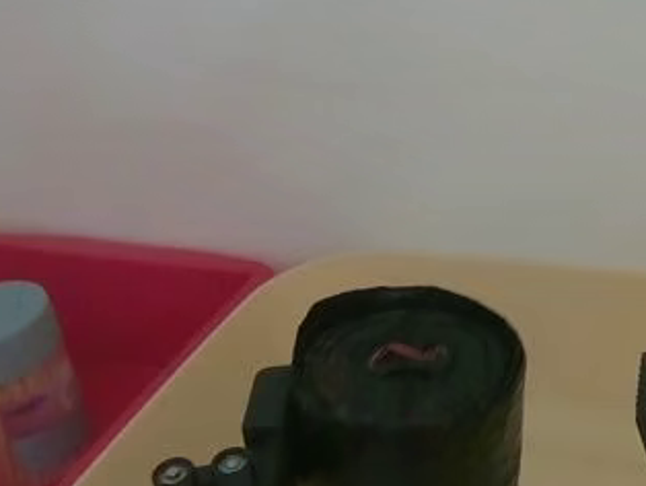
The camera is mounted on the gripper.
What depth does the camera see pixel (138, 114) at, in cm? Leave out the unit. 39.7
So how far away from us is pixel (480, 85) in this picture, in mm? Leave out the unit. 318
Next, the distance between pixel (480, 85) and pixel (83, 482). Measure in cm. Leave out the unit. 20.1
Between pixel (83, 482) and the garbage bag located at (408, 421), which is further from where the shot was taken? pixel (83, 482)
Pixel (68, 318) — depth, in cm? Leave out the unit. 43.8
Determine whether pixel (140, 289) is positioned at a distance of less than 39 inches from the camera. Yes.
